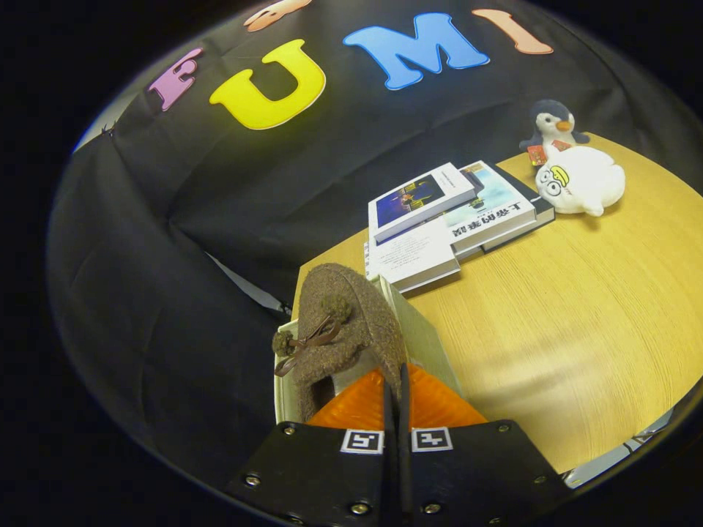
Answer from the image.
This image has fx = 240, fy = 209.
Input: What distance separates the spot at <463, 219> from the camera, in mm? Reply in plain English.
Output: The spot at <463, 219> lies at roughly 389 mm from the camera.
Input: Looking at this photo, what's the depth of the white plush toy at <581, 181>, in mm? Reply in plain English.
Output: Seen from the camera, the white plush toy at <581, 181> lies at a depth of 243 mm.
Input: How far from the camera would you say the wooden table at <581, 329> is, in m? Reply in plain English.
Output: Looking through the camera, the wooden table at <581, 329> is about 0.204 m away.
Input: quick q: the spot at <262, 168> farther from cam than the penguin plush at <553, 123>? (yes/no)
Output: yes
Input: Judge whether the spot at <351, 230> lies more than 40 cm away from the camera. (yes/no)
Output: yes
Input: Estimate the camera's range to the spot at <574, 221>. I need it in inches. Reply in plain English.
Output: The distance between the lens and the spot at <574, 221> is 11.5 in.
